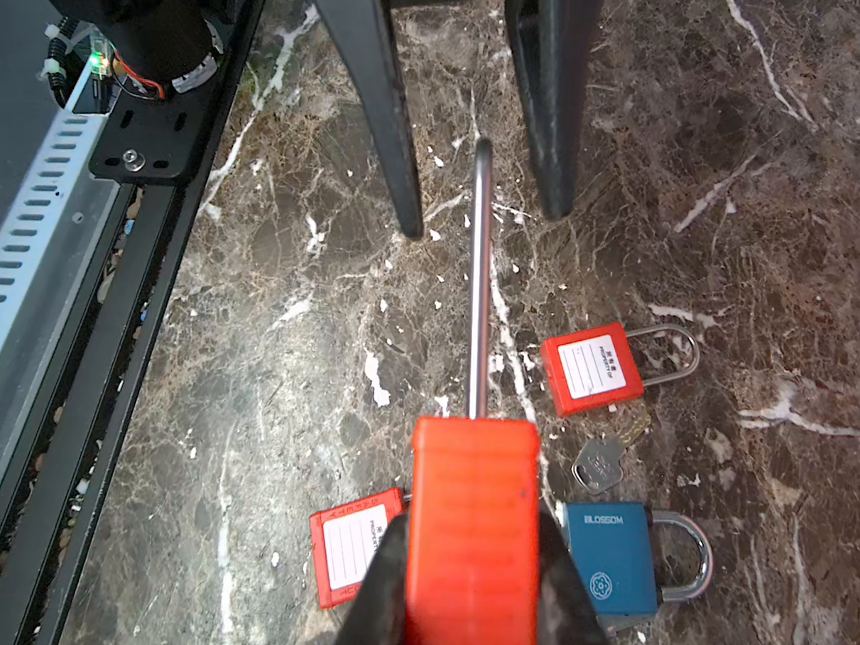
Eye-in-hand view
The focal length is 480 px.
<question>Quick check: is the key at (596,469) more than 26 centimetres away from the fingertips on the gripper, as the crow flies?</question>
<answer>nope</answer>
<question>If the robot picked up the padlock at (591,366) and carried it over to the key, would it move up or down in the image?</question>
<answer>down</answer>
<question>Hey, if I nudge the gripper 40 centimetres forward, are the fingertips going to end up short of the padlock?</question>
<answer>nope</answer>
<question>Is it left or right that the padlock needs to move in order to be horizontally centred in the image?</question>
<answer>left</answer>
